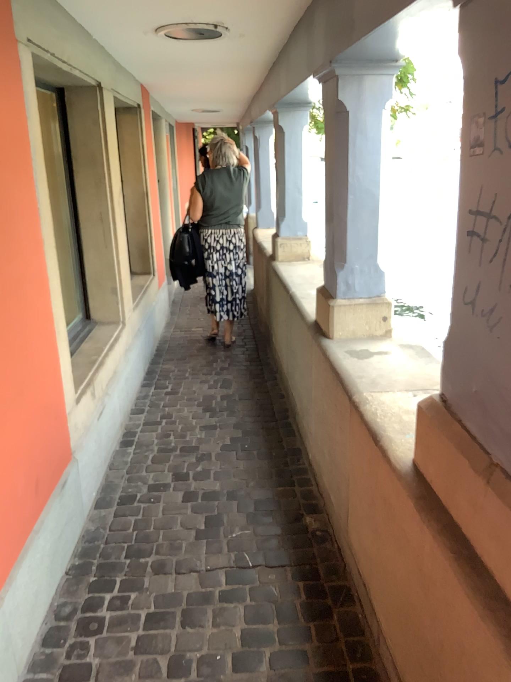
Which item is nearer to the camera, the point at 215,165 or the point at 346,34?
the point at 346,34

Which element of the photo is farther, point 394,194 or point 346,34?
point 394,194

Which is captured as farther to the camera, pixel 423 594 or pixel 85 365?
pixel 85 365

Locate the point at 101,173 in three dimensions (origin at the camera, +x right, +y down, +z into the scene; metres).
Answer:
(-0.88, -0.92, 3.29)

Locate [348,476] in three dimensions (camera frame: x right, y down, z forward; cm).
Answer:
(34, 52, 207)

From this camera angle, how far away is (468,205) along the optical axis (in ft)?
3.90

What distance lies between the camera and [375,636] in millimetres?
1699

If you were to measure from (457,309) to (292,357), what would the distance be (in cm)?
199

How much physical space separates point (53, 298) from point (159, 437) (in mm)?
1291

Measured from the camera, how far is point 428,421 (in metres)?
1.40

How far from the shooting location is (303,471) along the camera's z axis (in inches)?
110

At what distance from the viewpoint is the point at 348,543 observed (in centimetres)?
208

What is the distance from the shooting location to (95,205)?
3.31 metres

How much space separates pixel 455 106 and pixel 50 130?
89.7 inches

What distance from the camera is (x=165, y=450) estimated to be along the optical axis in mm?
2990

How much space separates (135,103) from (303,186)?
4.75ft

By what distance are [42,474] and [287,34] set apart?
259 cm

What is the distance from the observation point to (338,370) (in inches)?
84.8

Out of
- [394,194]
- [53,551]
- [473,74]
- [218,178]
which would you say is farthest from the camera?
[218,178]

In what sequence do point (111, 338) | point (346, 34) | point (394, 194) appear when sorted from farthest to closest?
point (111, 338)
point (394, 194)
point (346, 34)

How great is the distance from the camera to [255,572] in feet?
6.85

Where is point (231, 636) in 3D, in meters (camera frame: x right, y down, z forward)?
(-0.07, 0.96, 1.81)

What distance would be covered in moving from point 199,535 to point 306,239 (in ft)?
8.68
